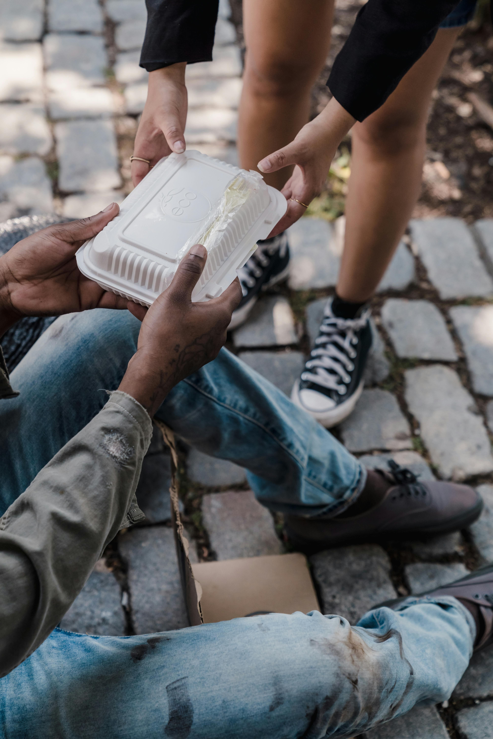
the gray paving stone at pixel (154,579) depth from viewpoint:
1.164 meters.
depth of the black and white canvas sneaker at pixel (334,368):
1.316 meters.
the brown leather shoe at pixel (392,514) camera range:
1.183 meters.
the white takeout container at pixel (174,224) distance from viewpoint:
0.946 meters.
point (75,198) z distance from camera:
1.534 meters.
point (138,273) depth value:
0.929 meters.
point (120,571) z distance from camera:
1.169 meters.
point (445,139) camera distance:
1.707 meters.
